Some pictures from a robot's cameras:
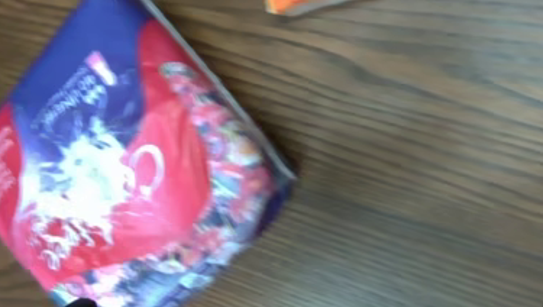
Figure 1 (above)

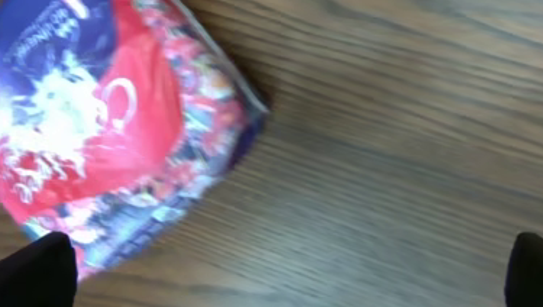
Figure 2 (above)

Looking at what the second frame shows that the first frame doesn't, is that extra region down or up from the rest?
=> down
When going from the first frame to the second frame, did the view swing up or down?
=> down
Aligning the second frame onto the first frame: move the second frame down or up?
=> down
